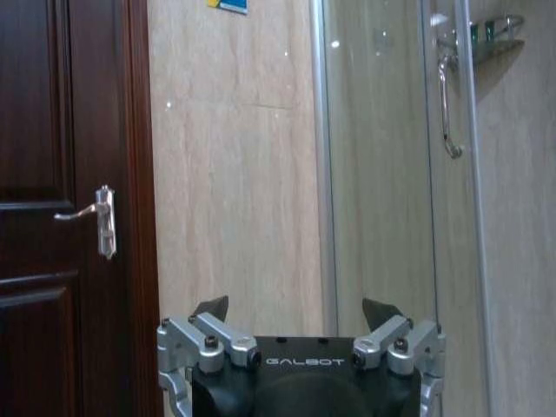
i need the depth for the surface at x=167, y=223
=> 73.0 centimeters
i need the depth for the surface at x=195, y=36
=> 77.8 centimeters
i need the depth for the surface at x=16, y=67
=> 68.8 centimeters
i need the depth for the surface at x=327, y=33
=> 92.9 centimeters
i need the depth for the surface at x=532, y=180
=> 109.1 centimeters
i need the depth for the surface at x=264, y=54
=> 86.4 centimeters
